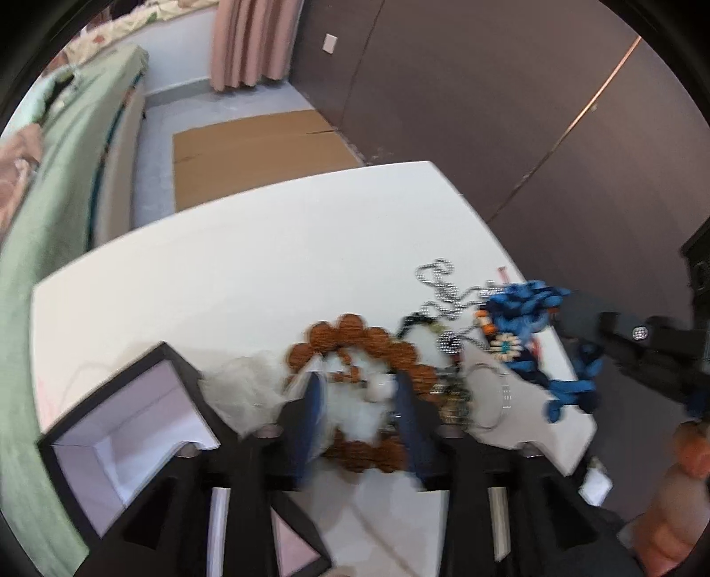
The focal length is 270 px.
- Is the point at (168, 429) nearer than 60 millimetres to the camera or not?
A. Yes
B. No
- B. No
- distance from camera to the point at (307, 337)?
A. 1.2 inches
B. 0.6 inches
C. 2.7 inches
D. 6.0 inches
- D. 6.0 inches
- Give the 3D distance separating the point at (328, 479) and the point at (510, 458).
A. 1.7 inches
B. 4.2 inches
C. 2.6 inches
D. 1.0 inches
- B. 4.2 inches
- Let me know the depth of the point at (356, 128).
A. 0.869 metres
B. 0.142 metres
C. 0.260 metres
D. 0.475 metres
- A. 0.869 metres
